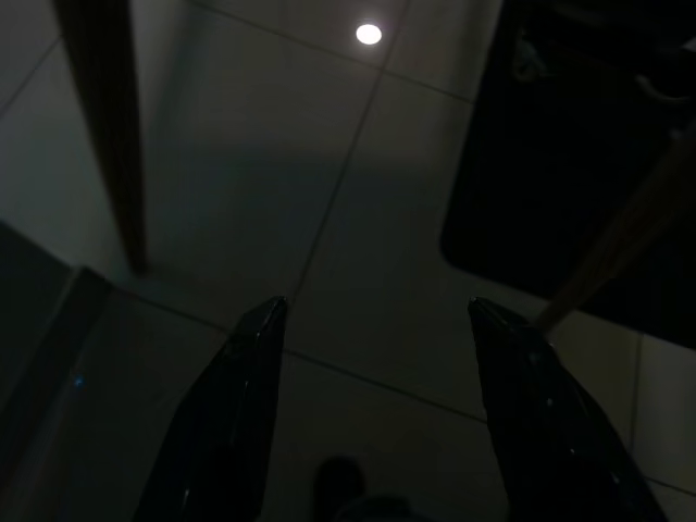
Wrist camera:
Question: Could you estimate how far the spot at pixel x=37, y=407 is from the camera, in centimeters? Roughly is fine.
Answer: From the viewpoint of this photo, the spot at pixel x=37, y=407 is 64 cm away.

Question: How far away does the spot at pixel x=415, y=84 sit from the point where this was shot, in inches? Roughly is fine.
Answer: The range from the camera to the spot at pixel x=415, y=84 is 38 in.

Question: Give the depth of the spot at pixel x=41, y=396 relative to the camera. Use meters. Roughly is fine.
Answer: The distance from the camera to the spot at pixel x=41, y=396 is 0.64 m.

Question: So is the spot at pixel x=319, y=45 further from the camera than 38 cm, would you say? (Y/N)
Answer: Y

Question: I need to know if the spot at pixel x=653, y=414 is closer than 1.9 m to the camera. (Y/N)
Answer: Y

